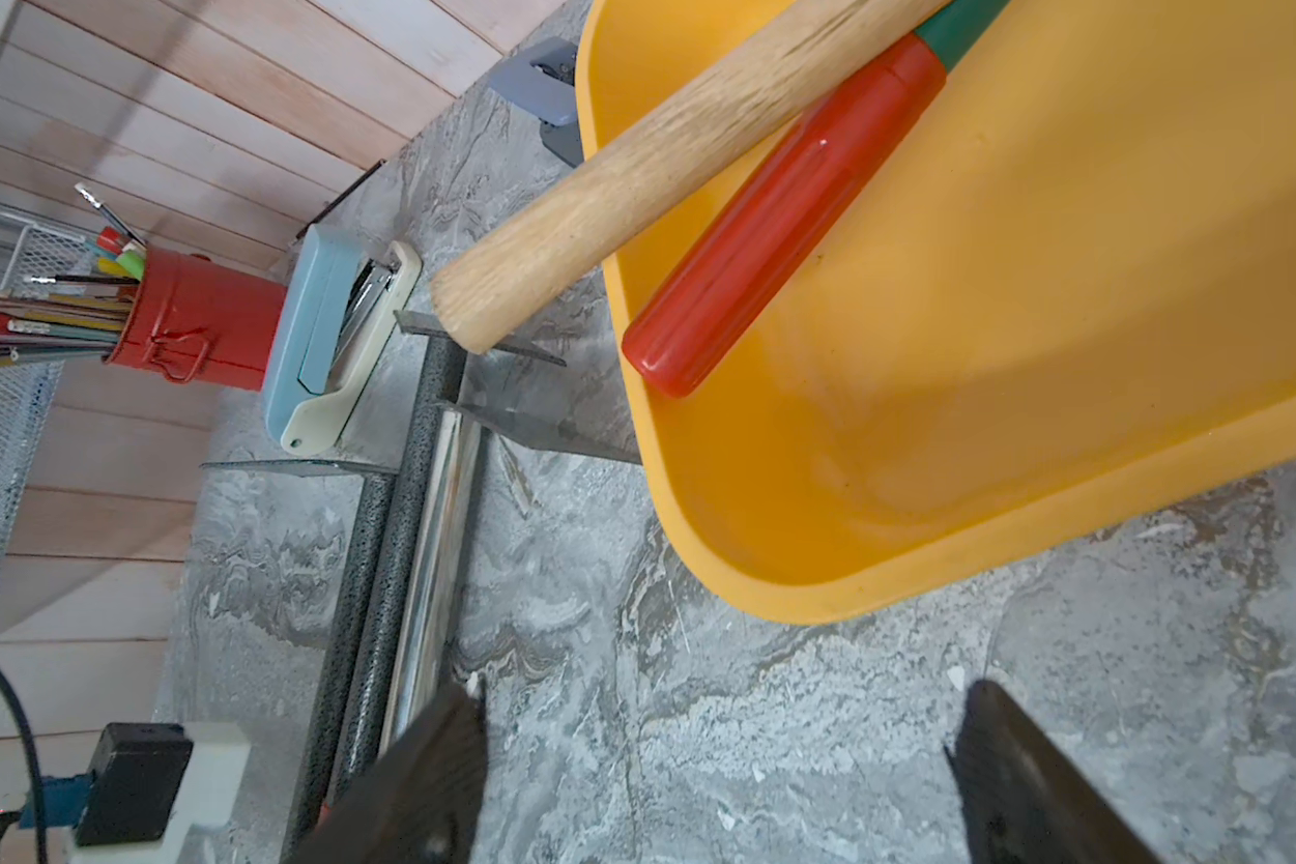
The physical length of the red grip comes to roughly eleven centimetres.
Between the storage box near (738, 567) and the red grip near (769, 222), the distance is eight centimetres.
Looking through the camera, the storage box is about seventeen centimetres away.
